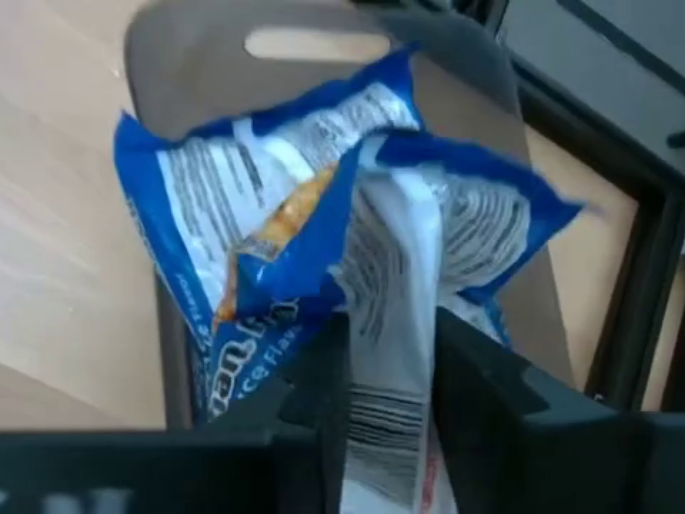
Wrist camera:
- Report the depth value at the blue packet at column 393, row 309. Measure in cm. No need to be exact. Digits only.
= 9
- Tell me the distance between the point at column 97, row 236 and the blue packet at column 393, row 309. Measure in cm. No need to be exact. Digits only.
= 16
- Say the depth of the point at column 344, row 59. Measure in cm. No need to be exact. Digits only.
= 25
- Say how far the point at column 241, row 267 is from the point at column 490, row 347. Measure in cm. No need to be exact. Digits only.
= 6
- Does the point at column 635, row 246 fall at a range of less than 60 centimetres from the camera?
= yep
